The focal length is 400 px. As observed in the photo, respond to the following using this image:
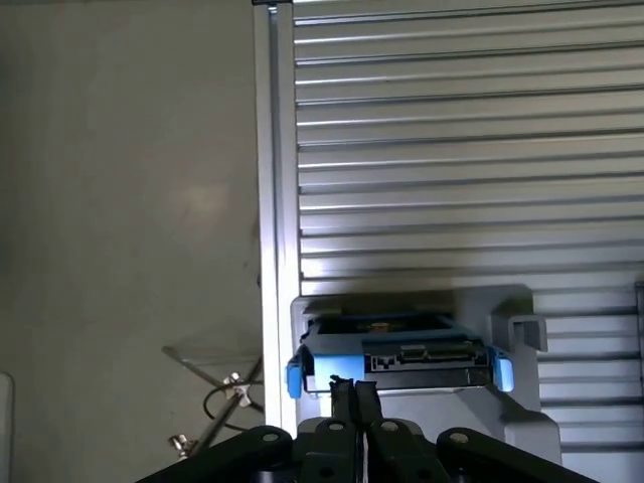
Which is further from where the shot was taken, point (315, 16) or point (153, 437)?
point (153, 437)

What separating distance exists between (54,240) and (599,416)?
145.4 cm

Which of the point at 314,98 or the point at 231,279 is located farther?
the point at 231,279

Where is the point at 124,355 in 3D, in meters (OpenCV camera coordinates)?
(-0.620, 0.345, 1.237)

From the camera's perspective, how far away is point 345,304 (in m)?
0.362

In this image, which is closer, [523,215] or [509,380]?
[509,380]

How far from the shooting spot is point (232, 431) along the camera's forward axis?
1.202 metres

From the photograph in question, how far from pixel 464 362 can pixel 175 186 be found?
1.201 meters

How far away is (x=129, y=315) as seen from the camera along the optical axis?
4.071 ft

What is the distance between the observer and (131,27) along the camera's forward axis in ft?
4.215

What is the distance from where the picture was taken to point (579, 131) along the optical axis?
35.8cm

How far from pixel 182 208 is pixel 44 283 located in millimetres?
515

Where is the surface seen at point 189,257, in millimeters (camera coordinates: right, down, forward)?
(-411, 34, 1235)

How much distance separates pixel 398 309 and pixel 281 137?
193mm

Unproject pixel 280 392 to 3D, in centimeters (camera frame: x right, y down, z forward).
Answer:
(-3.8, 13.5, 36.3)

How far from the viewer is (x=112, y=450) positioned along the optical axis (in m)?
1.230

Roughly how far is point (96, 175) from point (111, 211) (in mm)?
131

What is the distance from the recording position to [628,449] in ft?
1.130

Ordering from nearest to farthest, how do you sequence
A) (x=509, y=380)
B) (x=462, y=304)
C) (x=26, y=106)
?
1. (x=509, y=380)
2. (x=462, y=304)
3. (x=26, y=106)

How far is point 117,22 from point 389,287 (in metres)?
1.414

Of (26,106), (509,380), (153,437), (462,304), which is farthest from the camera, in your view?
(26,106)

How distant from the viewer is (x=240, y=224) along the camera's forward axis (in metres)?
1.227

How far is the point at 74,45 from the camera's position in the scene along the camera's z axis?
129.8 centimetres
